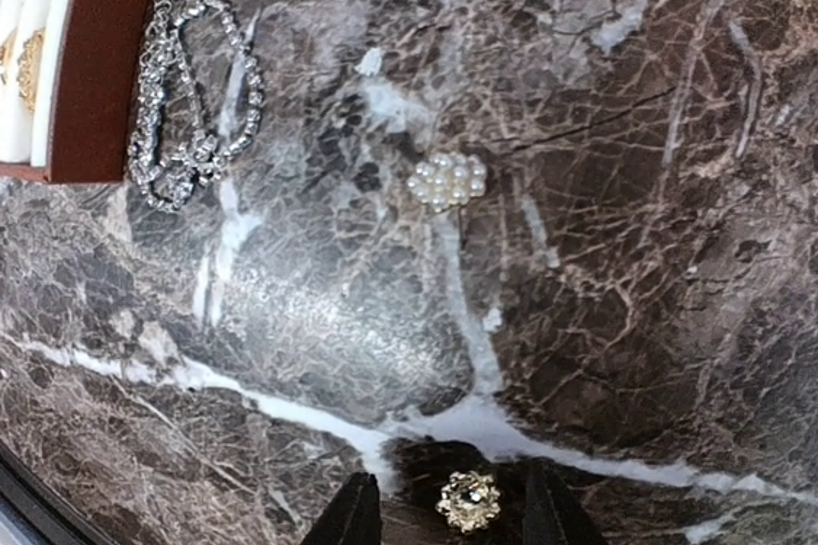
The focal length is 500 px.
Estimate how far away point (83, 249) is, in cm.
11.5
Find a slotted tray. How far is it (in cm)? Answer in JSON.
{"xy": [87, 22], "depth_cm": 8.6}
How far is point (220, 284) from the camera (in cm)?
10.5
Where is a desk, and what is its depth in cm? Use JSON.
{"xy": [727, 211], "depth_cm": 8.2}
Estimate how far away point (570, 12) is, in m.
0.084
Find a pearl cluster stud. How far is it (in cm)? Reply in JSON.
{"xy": [448, 180], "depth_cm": 8.3}
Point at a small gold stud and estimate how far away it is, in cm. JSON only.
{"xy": [468, 502], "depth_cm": 9.3}
